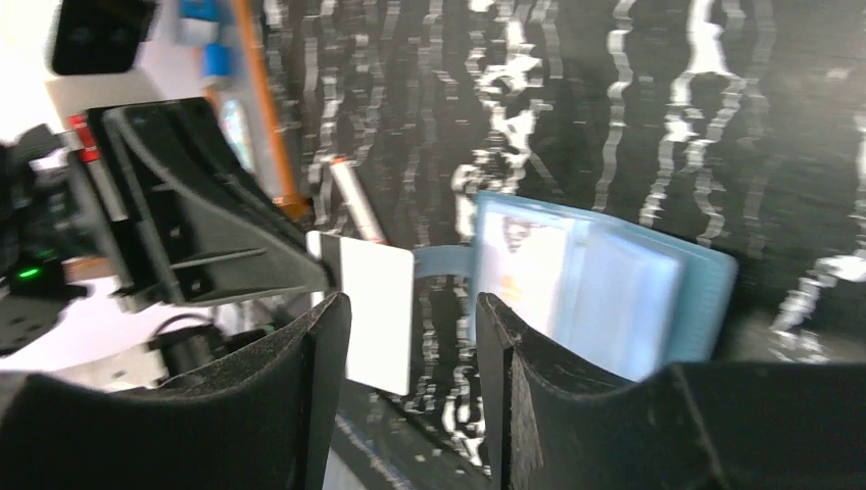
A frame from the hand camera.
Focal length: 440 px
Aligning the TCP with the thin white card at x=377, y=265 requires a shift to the left.
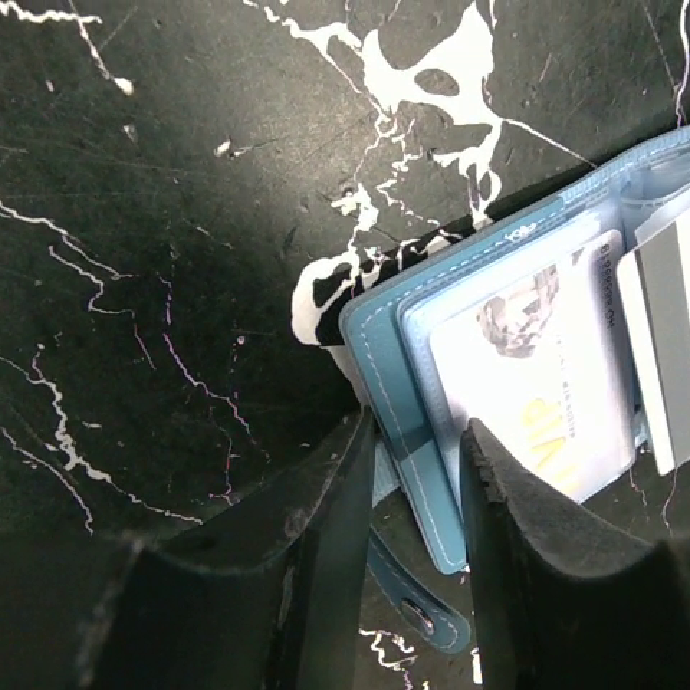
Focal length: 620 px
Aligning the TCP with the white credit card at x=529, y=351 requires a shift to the right.
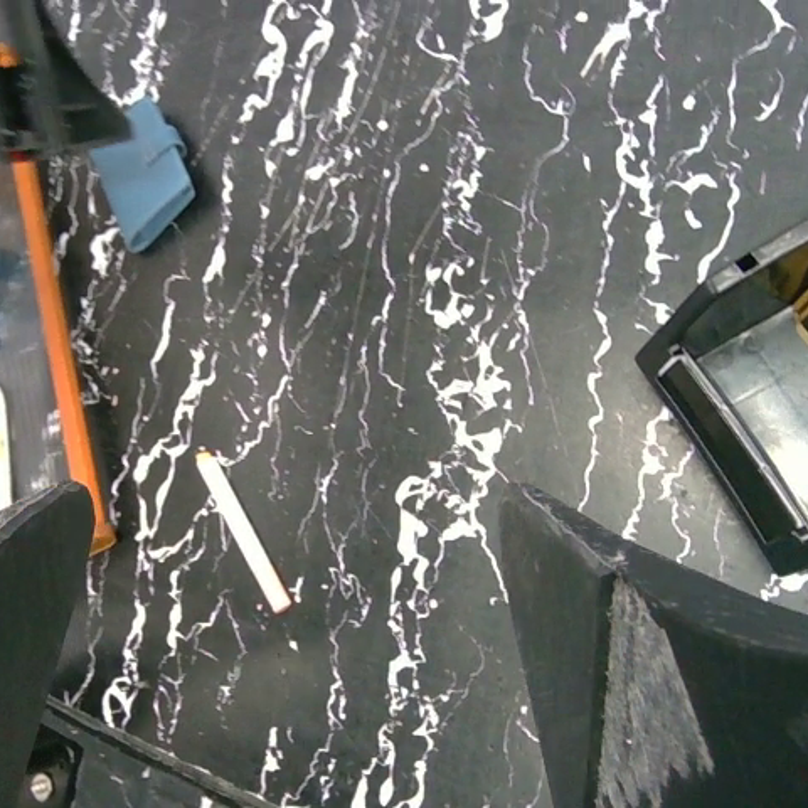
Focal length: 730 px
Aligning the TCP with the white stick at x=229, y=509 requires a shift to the left.
